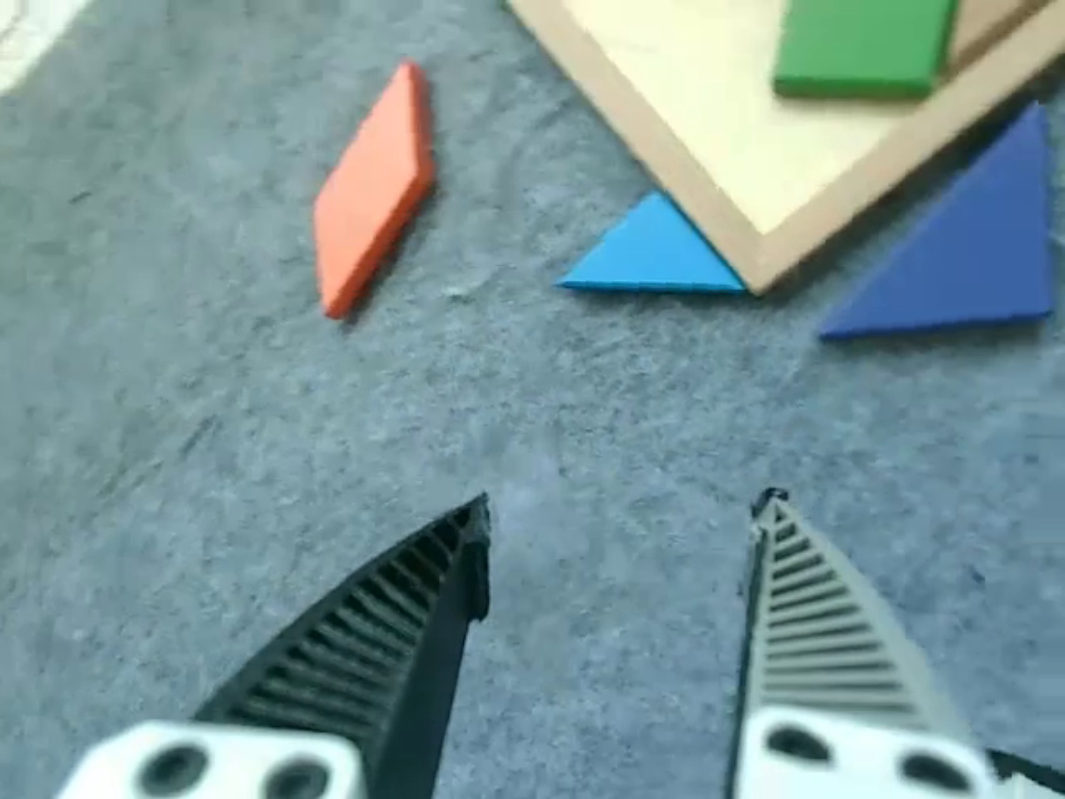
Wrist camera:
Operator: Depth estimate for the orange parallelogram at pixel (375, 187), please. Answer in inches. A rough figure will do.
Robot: 9 in
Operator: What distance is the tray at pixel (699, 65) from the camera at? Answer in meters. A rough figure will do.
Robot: 0.20 m
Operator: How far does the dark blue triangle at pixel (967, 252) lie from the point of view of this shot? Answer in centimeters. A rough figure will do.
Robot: 17 cm
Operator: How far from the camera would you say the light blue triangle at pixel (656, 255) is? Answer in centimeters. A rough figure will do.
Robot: 19 cm
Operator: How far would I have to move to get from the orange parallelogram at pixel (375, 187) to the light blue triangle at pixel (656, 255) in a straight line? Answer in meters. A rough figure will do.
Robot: 0.09 m
